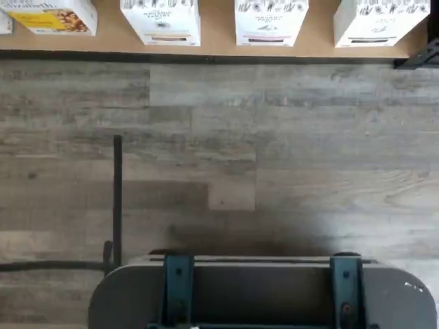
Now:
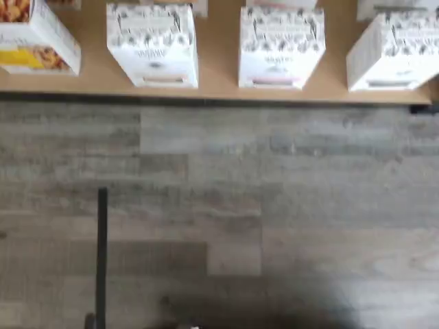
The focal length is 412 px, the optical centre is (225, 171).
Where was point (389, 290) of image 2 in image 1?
[366, 223]
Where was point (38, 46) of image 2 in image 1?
[61, 10]
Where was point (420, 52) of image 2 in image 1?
[391, 11]
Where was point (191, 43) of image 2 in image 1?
[192, 4]
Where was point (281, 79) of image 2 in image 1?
[273, 37]
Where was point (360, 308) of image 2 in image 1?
[339, 236]
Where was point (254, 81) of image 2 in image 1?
[249, 40]
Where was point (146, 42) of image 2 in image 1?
[153, 4]
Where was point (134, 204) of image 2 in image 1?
[146, 150]
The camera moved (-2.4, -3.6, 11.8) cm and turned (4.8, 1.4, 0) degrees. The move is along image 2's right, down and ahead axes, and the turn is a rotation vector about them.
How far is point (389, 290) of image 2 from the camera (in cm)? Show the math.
Same point in image 1: (366, 223)
Lens distortion: small
With the camera's turn undone = (366, 223) rotated by (-4.8, -1.4, 0) degrees = (357, 258)
Disparity in x = 357 − 389 = -32 px
Pixels from centre = 357 − 225 = 132 px
Depth = (focal length × move right − pixels from centre × move ahead) ÷ disparity = (412 × (-2.4) − 132 × 11.8) ÷ (-32) = (-988.8 − 1557.6) ÷ (-32) = -2546.4 ÷ (-32) = 79.6 cm
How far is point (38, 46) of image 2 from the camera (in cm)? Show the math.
Same point in image 1: (61, 10)
Lens distortion: small
With the camera's turn undone = (61, 10) rotated by (-4.8, -1.4, 0) degrees = (54, 47)
Disparity in x = 54 − 38 = 16 px
Pixels from centre = 54 − 225 = -171 px
Depth = (focal length × move right − pixels from centre × move ahead) ÷ disparity = (412 × (-2.4) − (-171) × 11.8) ÷ 16 = (-988.8 − (-2017.8)) ÷ 16 = 1029 ÷ 16 = 64.3 cm
